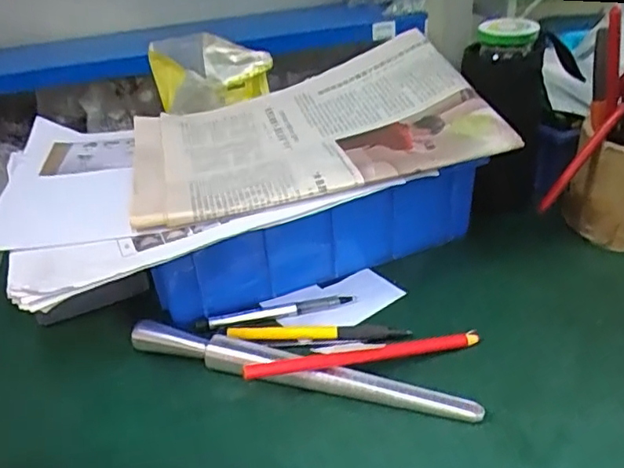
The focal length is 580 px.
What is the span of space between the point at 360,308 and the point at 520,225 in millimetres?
168

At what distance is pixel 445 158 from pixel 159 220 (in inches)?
8.08

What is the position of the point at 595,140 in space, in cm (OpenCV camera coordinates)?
(22.0, -7.2, 44.8)

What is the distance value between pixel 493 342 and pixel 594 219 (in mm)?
148

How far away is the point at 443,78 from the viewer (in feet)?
1.499

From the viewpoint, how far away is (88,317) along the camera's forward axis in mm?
469

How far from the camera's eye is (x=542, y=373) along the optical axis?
0.380 metres

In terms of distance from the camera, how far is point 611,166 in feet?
1.473

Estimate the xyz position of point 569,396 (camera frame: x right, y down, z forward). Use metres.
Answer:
(0.161, 0.102, 0.361)

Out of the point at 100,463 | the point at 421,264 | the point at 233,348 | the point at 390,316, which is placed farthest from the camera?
the point at 421,264

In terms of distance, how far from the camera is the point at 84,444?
14.68 inches

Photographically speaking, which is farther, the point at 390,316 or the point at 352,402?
the point at 390,316

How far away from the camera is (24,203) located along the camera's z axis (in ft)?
1.765

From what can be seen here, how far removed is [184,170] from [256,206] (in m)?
0.110

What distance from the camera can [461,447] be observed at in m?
0.338

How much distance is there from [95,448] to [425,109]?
34.2cm

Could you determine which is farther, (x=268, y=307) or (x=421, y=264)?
(x=421, y=264)

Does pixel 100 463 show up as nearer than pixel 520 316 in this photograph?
Yes

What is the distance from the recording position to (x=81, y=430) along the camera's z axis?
38.3 centimetres

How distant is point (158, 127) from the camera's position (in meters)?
0.563

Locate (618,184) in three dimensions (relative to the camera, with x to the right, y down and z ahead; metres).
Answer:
(0.241, -0.039, 0.453)

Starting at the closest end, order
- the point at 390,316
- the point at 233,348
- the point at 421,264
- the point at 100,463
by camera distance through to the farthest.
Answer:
the point at 100,463
the point at 233,348
the point at 390,316
the point at 421,264

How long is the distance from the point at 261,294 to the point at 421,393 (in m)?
0.156
